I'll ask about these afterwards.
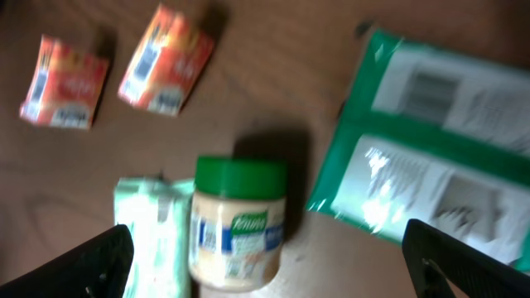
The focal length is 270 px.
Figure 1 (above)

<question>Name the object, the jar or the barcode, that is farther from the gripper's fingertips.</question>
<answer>barcode</answer>
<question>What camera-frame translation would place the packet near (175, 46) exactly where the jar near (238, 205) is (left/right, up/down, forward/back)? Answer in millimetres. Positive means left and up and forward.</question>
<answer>(-50, -112, -34)</answer>
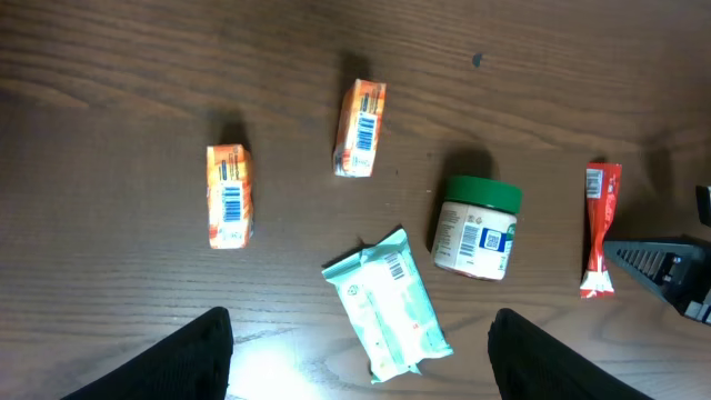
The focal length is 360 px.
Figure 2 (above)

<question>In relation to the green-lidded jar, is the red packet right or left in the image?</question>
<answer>right</answer>
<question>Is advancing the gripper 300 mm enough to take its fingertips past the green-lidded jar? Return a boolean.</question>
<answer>true</answer>
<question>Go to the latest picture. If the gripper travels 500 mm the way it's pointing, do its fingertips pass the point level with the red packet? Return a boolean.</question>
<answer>true</answer>
